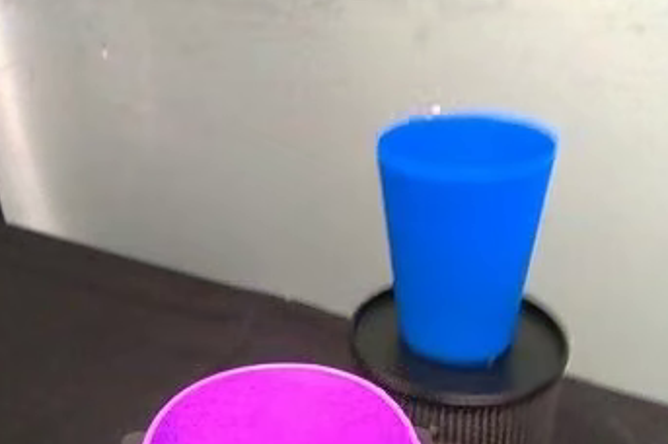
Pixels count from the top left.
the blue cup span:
9.6 centimetres
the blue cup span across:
5.2 centimetres
